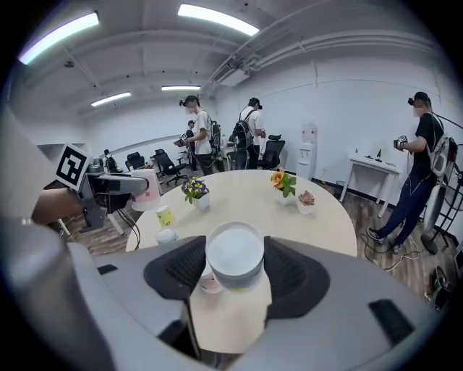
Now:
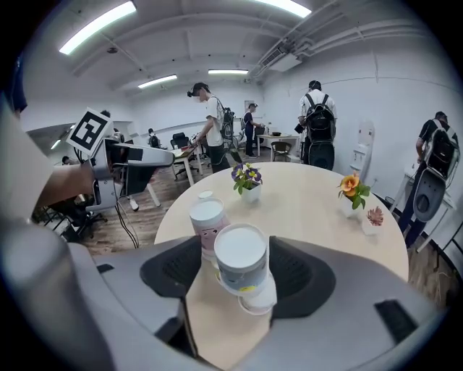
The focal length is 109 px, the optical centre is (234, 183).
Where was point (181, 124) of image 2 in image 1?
[136, 143]
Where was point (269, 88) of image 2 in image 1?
[221, 102]
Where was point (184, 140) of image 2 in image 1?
[140, 160]
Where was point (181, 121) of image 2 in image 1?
[136, 140]
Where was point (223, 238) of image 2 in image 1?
moved
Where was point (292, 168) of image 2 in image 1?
[240, 174]
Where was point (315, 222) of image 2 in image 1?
[256, 213]
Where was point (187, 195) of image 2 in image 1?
[147, 214]
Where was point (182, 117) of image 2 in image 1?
[136, 135]
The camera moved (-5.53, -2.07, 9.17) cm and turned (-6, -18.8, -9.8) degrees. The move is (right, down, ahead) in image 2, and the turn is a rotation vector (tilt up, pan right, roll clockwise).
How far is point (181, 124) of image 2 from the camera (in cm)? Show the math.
In image 1: (136, 143)
Lens distortion: too large to triangulate
Depth ≈ 388.3 cm
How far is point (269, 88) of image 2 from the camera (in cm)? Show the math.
In image 1: (221, 102)
Lens distortion: too large to triangulate
Depth ≈ 344.6 cm
